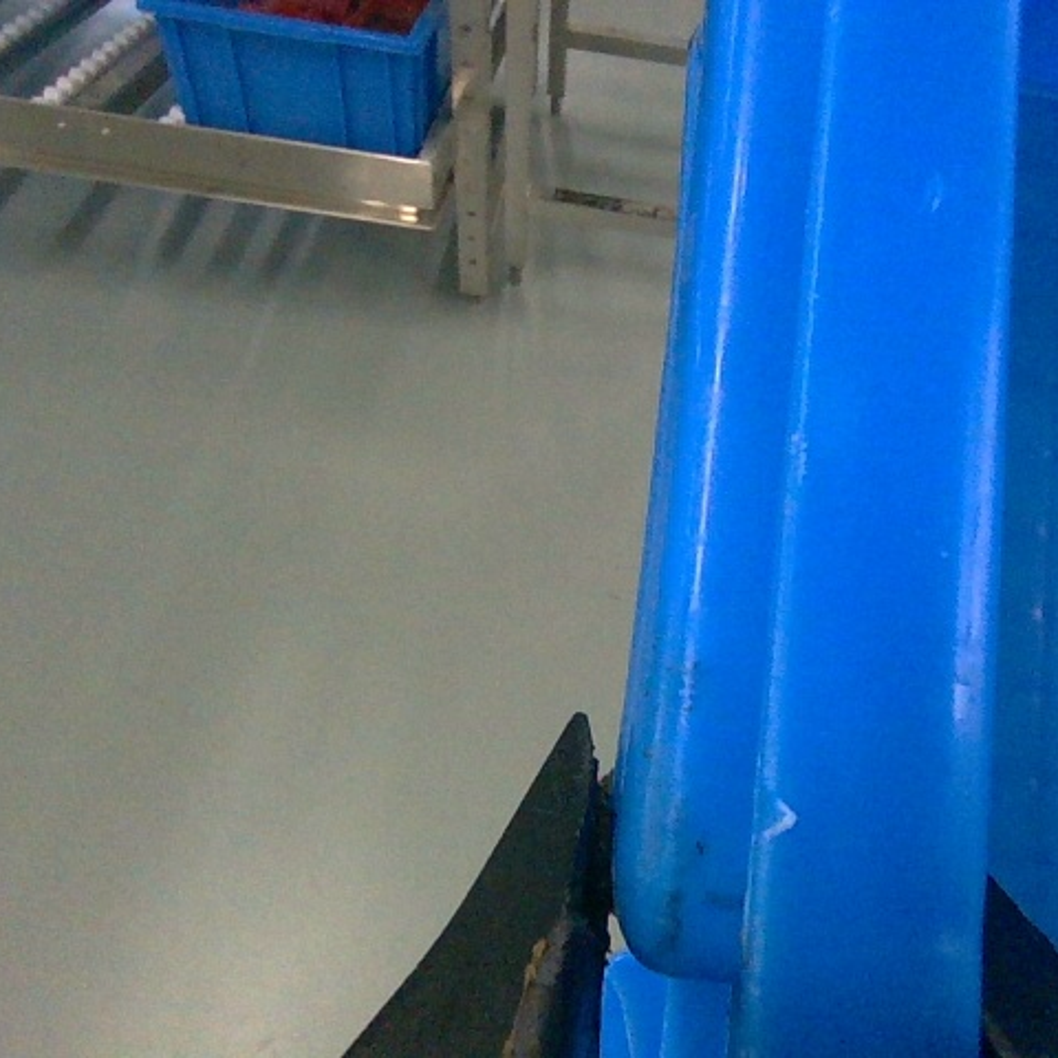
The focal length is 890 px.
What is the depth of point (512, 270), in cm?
153.5
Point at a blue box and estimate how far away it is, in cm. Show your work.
Position in the image: (307, 76)
Endpoints: (173, 78), (446, 78)
Apparent size = 446 − 173 = 273 px
True size ≈ 34.0 cm
Distance from the camera = focal length × true size ÷ apparent size = 890 × 34.0 ÷ 273 = 110.8 cm
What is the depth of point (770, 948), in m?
0.060
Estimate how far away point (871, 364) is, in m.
0.064
